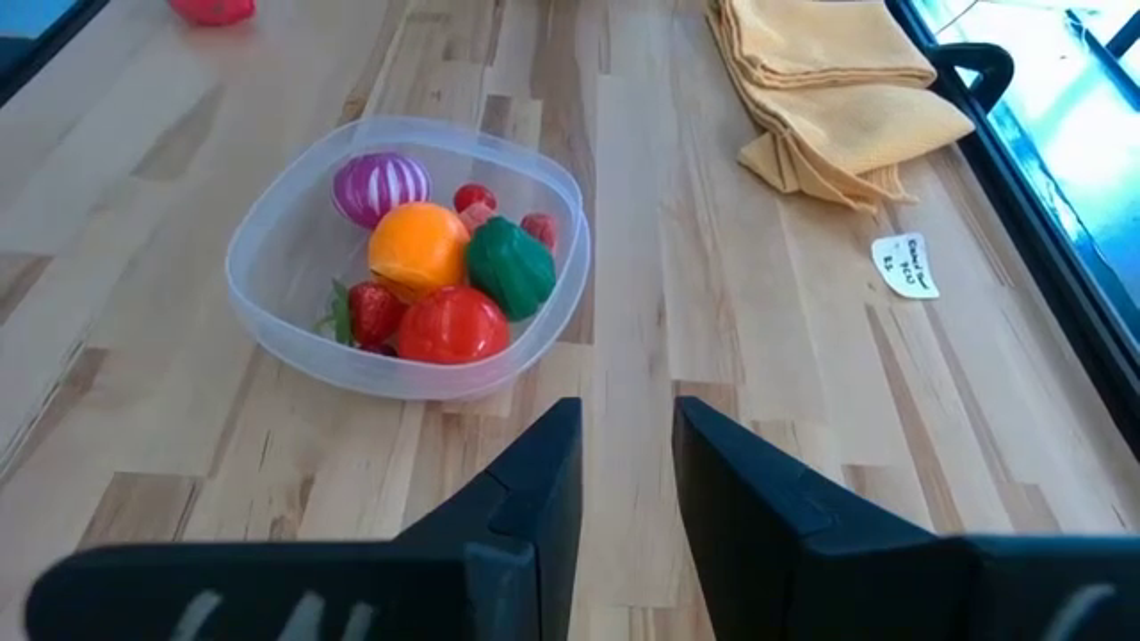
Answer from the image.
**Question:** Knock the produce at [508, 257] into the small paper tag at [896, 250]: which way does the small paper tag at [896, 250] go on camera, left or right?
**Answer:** right

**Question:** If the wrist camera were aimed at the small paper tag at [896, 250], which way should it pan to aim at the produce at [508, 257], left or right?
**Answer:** left

